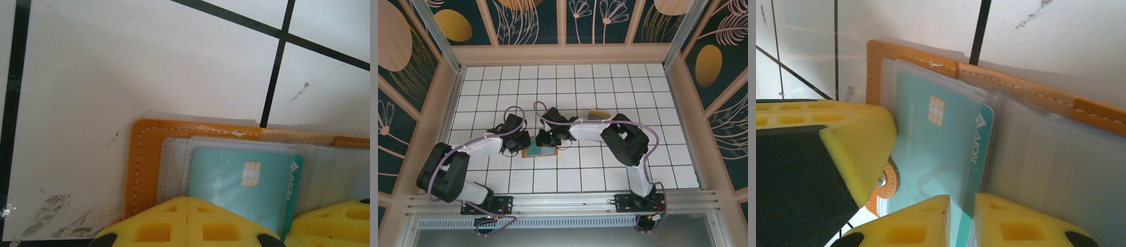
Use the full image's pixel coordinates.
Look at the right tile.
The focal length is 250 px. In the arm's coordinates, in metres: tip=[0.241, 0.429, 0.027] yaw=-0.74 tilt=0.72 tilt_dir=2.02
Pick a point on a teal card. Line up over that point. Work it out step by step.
Teal card: pixel (939, 150)
Going straight down, the gripper lands at: (971, 200)
Offset right in the image ≈ -0.017 m
Offset up in the image ≈ 0.017 m
Image right, in the arm's axes = (cos(yaw), sin(yaw)) = (cos(-0.74), sin(-0.74)) = (0.738, -0.674)
Image up, in the arm's axes = (-sin(yaw), cos(yaw)) = (0.674, 0.738)
Move = offset right × image right + offset up × image up = -0.017 × (0.738, -0.674) + 0.017 × (0.674, 0.738) = (-0.001, 0.024) m
New position = tip + move = (0.241, 0.429) + (-0.001, 0.024) = (0.240, 0.453) m
Distance to move = √((-0.001)² + 0.024²) = 0.024 m
Already lined up (within 0.02 m)? 0.024 ≥ 0.02, so no
